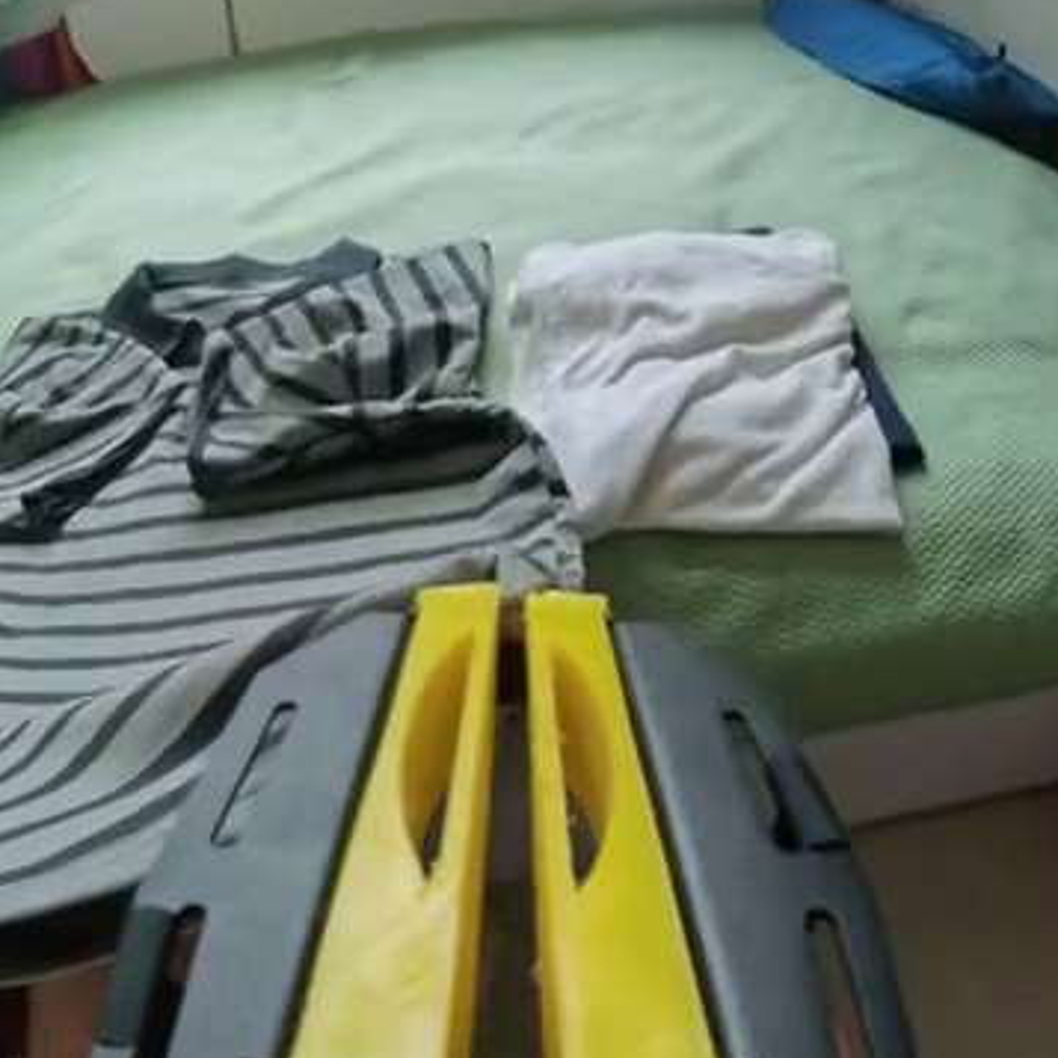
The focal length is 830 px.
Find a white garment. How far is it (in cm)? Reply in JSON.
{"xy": [671, 380], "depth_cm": 55.0}
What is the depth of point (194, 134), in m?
1.168
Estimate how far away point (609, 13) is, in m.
1.568
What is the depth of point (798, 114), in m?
1.030
